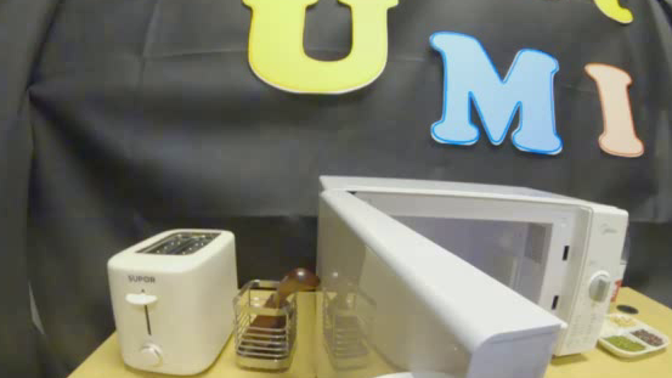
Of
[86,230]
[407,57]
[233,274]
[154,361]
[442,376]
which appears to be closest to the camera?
[442,376]

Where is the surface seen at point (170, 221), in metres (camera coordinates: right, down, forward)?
(-0.344, 0.069, 0.757)

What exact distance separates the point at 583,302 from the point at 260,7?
2.964 feet

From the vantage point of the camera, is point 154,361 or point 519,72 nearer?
point 154,361

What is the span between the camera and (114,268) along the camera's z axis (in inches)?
16.44

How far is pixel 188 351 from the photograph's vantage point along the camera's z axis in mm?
435

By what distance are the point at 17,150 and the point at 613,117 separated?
151.0 centimetres

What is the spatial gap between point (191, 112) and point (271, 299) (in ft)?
1.611

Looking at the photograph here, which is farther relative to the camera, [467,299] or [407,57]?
[407,57]

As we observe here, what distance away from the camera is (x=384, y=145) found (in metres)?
0.840

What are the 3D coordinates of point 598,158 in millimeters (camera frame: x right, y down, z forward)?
(725, -129, 905)

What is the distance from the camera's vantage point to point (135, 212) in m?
0.741

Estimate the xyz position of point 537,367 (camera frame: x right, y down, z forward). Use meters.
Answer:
(0.067, 0.062, 0.101)

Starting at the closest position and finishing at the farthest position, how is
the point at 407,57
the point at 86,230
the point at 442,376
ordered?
the point at 442,376 → the point at 86,230 → the point at 407,57

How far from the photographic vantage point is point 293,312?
510 mm

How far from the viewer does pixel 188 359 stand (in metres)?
0.436

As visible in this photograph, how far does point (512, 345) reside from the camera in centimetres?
9.8

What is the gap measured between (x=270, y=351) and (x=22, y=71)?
0.848 m

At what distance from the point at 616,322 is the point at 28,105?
1.367m

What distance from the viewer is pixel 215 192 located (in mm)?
772

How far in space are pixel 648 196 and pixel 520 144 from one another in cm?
50.8

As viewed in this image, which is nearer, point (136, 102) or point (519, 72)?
point (136, 102)

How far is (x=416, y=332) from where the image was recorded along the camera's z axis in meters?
0.134
